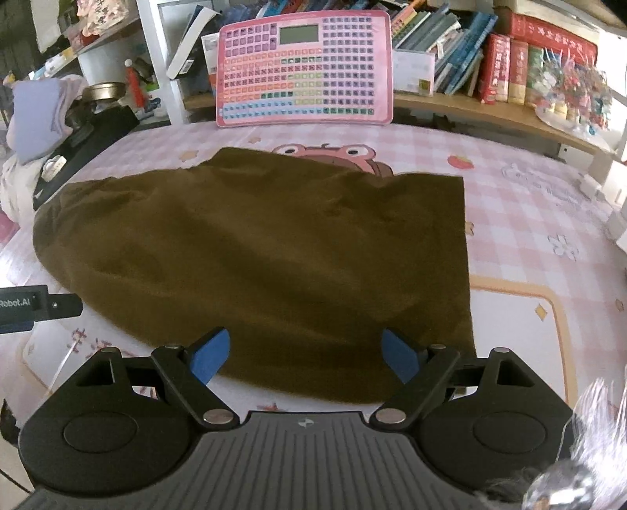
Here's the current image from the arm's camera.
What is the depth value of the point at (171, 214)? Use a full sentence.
In this image, the depth of the point at (171, 214) is roughly 10.8 inches.
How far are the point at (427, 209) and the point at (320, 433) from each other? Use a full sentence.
Taking depth into account, the point at (427, 209) and the point at (320, 433) are 8.8 inches apart.
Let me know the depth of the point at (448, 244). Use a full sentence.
The point at (448, 244) appears at a camera distance of 8.1 inches.
